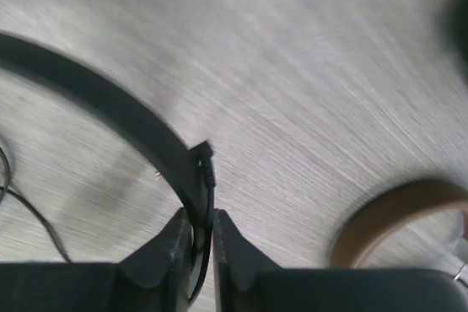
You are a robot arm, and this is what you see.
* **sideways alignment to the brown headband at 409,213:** Right by 16 centimetres
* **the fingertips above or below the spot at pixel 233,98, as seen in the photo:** Below
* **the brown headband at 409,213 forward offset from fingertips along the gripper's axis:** 6 centimetres
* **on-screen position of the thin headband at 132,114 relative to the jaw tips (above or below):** Above
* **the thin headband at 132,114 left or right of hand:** Left
